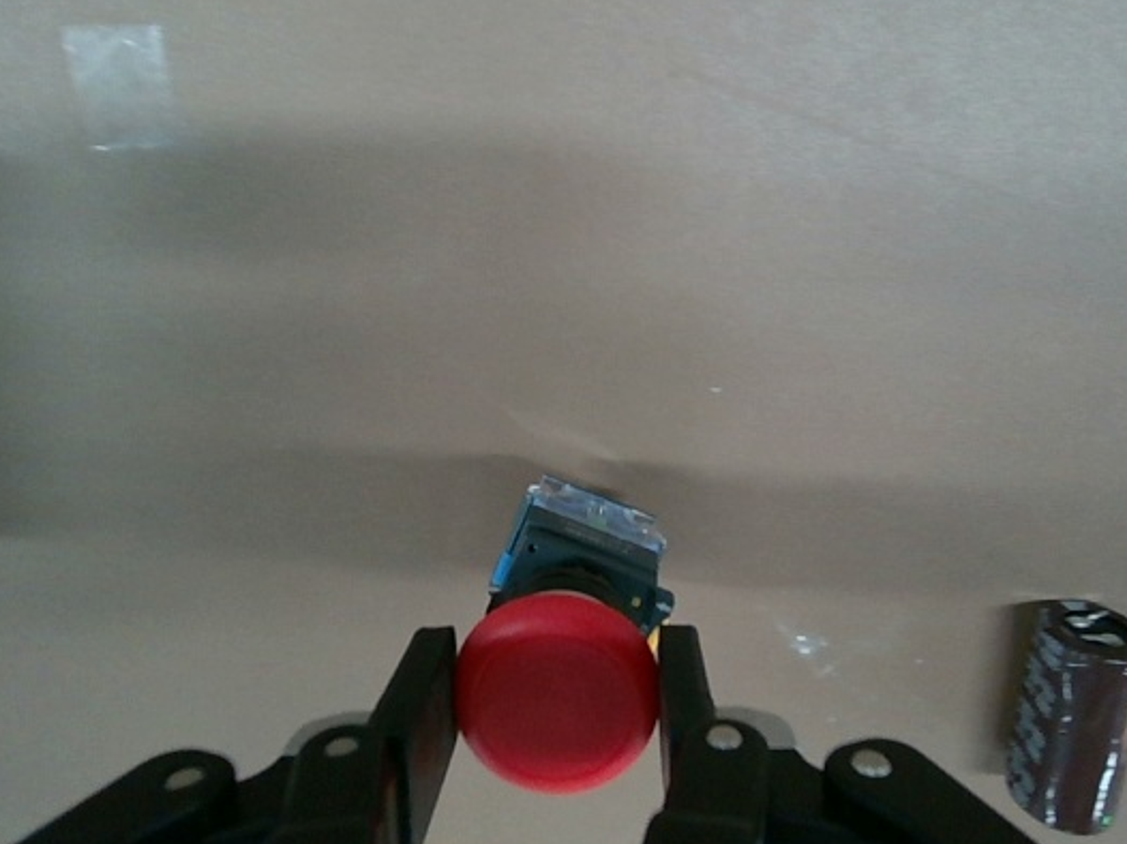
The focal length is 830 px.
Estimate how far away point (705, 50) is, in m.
0.207
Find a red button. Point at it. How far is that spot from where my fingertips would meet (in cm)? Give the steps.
Where the fingertips would meet: pixel (556, 674), depth ≈ 16.4 cm
Red button: pixel (556, 673), depth ≈ 14.7 cm
Ahead = object depth − fingertip depth = 14.7 − 16.4 = -1.7 cm
Right of the fingertips ≈ 0.1 cm
Down from the fingertips ≈ -0.7 cm
Straight-line distance = √(ahead² + right² + down²) = √((-1.7)² + 0.1² + (-0.7)²) = 1.8 cm
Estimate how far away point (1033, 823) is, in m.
0.274
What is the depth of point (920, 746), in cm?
26.5
